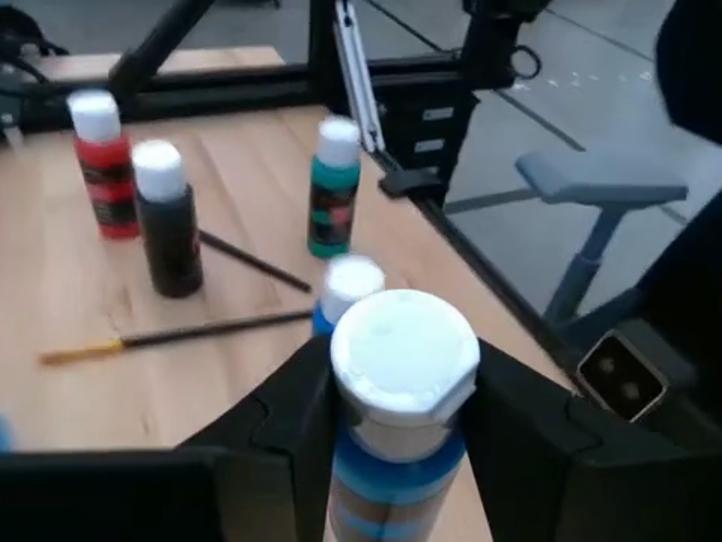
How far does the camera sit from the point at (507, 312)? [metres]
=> It's roughly 0.352 metres from the lens.
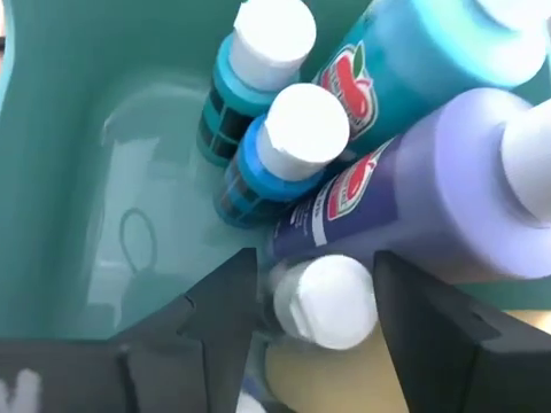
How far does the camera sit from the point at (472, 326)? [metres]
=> It's roughly 0.063 metres from the lens.
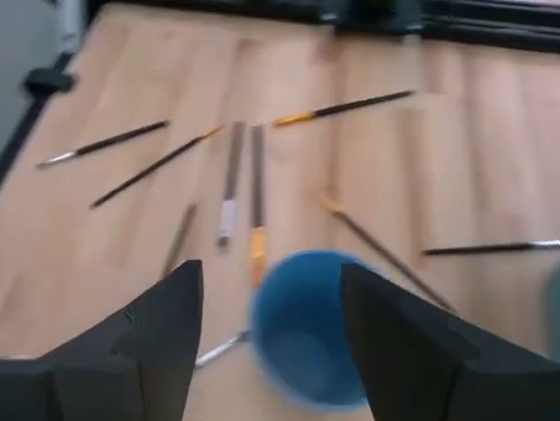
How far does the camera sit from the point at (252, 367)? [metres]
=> It's roughly 0.314 metres from the lens.
